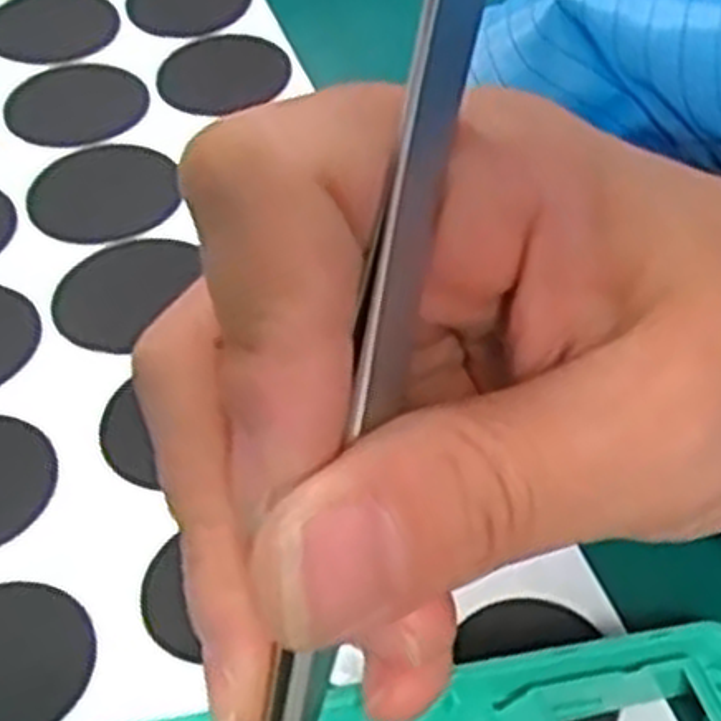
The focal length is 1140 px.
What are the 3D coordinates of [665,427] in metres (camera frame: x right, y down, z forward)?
(0.036, 0.008, 0.131)

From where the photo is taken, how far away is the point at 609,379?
0.444ft

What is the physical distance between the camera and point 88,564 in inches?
8.26

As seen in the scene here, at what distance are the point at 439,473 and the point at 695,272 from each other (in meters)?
0.043

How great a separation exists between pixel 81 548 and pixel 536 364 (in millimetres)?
103

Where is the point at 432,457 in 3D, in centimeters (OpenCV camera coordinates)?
(0.8, 1.0, 12.5)

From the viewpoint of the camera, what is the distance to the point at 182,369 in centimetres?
13.8

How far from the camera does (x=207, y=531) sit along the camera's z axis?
136mm

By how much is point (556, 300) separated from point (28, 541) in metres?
0.115

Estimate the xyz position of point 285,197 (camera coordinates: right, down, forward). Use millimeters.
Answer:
(-7, -17, 117)

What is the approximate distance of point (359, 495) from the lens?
12.1cm

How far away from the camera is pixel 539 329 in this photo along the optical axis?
0.463 ft

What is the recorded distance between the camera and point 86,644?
19.9 cm

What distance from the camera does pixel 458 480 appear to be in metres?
0.125

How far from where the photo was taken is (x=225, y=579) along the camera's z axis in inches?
5.30
